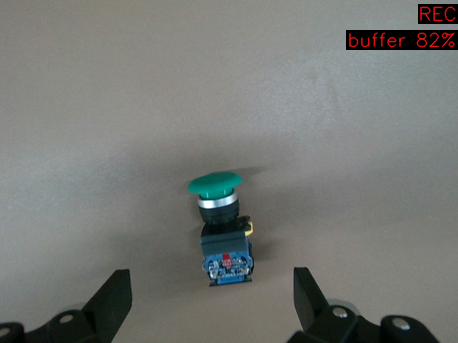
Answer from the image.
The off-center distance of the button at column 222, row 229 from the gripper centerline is 5 mm to the right.
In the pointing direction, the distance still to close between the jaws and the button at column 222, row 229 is 34 mm.
